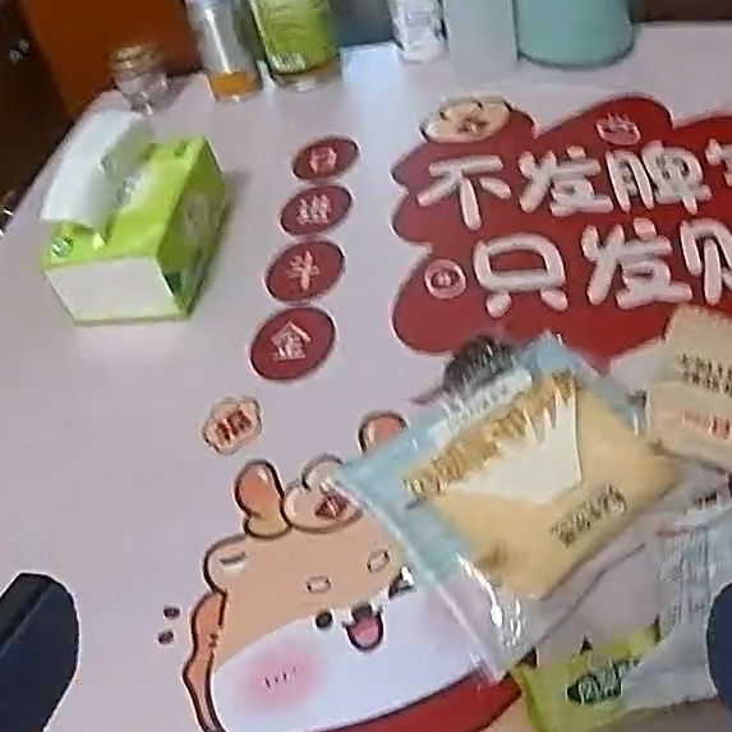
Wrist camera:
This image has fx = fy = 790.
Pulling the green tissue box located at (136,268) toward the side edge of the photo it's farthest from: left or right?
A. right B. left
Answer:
A.
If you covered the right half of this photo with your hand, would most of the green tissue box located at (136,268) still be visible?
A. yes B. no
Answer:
A.
